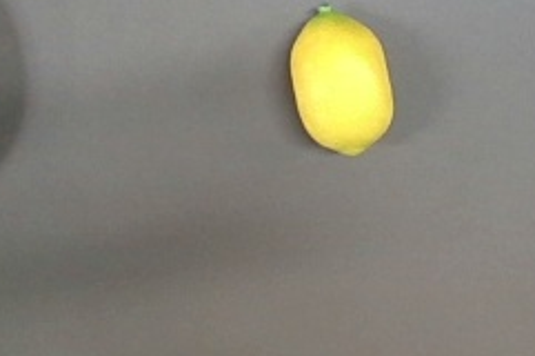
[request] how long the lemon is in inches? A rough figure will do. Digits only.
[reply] 4
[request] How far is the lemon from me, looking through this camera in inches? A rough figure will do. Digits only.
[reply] 20
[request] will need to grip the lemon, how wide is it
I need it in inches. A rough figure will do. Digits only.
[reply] 2
